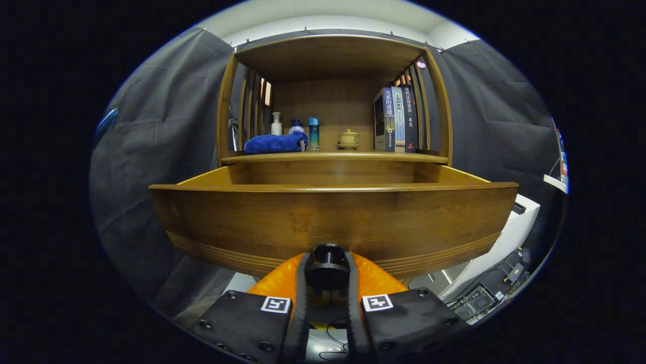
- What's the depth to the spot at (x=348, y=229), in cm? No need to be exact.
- 15 cm.
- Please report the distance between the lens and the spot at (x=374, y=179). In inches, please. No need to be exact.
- 17 in.
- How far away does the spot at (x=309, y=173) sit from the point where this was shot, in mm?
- 422 mm.
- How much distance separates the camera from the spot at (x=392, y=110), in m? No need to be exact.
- 0.45 m.
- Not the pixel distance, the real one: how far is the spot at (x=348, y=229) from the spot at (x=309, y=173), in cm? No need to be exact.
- 29 cm.
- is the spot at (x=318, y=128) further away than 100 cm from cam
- No.
